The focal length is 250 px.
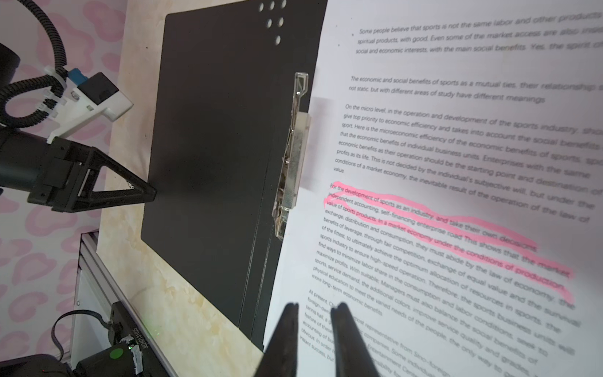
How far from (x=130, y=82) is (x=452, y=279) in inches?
20.18

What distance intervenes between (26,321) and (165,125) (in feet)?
1.81

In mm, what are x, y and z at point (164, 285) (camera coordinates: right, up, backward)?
(-189, -125, -356)

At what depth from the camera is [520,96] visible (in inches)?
4.84

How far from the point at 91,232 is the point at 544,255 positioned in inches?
29.55

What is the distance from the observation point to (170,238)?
34.2cm

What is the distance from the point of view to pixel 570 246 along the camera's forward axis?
11.5 cm

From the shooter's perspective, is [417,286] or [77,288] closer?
[417,286]

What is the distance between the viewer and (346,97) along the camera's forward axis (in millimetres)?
182

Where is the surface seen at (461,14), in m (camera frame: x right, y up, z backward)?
(0.095, 0.098, -0.137)

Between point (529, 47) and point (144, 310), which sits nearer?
point (529, 47)

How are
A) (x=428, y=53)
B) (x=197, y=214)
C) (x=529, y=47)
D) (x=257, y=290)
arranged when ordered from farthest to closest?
(x=197, y=214) > (x=257, y=290) > (x=428, y=53) > (x=529, y=47)

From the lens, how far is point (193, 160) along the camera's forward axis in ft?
1.01

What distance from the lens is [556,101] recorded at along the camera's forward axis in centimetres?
11.5

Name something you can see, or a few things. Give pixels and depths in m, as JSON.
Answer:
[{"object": "top sheet", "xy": [497, 185], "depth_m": 0.130}, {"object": "metal spine clip", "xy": [292, 155], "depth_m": 0.208}]

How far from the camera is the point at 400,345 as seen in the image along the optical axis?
16.4 centimetres

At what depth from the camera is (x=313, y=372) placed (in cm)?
20.7

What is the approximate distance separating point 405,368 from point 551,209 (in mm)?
124
